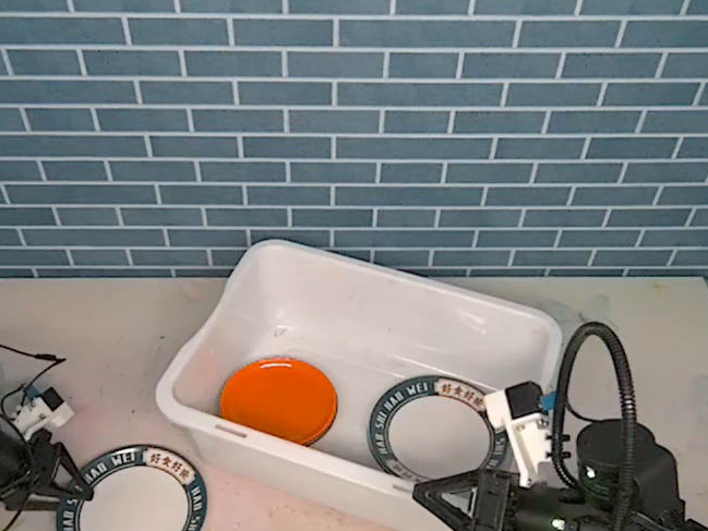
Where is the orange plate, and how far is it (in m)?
(291, 398), 1.063 m
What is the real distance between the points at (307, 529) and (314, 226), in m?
0.454
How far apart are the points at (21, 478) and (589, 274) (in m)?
0.880
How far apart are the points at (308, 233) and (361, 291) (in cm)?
17.3
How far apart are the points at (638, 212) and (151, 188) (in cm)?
70.7
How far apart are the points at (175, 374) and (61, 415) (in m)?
0.164
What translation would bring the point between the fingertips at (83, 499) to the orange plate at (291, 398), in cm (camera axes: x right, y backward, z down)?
25.1, -8.2, -12.0
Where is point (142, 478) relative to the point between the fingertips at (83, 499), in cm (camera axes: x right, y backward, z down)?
6.5, -2.9, -2.2
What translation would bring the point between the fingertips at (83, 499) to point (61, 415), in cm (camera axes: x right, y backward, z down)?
-2.9, -0.6, -10.2
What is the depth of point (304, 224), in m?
1.183
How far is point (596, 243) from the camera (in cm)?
122.4
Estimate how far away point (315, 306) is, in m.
1.133
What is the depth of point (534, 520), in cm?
66.4
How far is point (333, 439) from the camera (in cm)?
104.1
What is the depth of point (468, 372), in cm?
113.3
